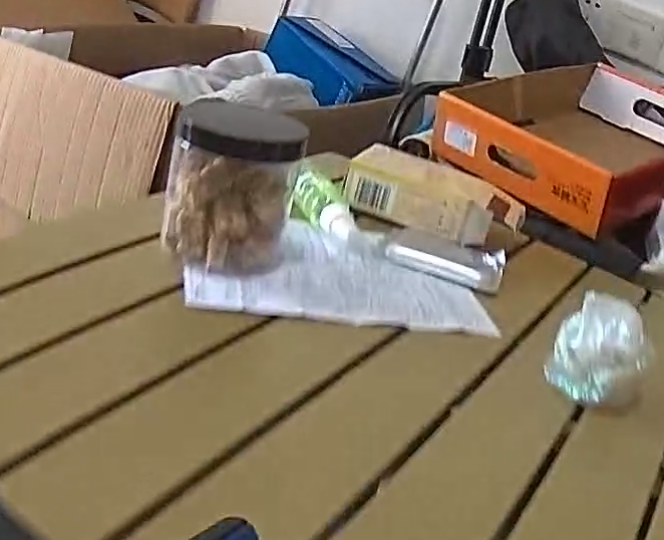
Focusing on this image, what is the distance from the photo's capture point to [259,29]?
56.98 inches

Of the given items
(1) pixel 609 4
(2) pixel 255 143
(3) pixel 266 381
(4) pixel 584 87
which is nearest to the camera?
(3) pixel 266 381

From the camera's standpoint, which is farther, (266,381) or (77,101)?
(77,101)

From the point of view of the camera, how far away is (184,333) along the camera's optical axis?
41.8 centimetres

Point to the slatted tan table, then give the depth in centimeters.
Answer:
(325, 454), 34.8 centimeters

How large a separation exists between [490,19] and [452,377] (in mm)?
711

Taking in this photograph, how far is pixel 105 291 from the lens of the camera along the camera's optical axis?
1.437 feet

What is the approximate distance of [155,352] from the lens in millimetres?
394

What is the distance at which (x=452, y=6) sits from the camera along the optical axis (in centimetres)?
124.2

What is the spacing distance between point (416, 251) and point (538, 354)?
0.446 feet

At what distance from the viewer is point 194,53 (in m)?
1.301

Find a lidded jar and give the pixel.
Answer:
(230, 193)

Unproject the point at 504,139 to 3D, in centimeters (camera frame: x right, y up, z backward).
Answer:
(17.3, 13.7, -75.1)

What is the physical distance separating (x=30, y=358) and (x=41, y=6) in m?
1.140

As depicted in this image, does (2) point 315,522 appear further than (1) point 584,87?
No

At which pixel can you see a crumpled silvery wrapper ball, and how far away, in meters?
(599, 350), 0.421 meters

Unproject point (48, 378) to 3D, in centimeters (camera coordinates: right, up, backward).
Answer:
(-14.3, -5.0, -35.3)

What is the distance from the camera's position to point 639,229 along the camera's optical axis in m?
0.754

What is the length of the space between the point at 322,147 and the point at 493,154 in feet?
0.797

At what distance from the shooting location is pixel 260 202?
18.93 inches
